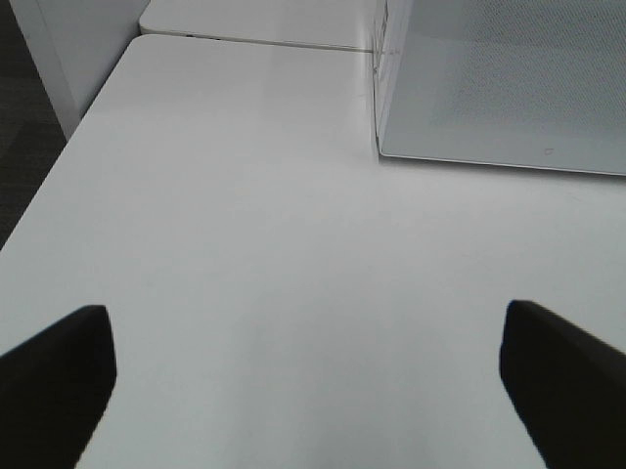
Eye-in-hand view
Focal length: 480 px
[request] Let me know the depth of point (258, 375).
(A) 0.251m (B) 0.374m
[reply] (B) 0.374m
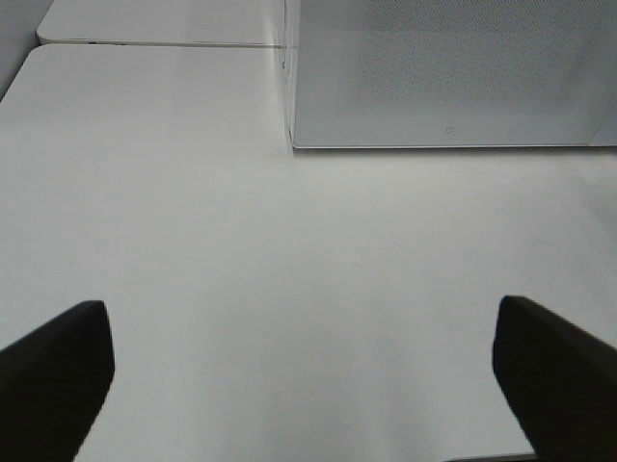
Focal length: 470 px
[request] Let me know the depth of point (26, 255).
(A) 0.436m (B) 1.202m (C) 0.262m (D) 0.723m
[reply] (A) 0.436m
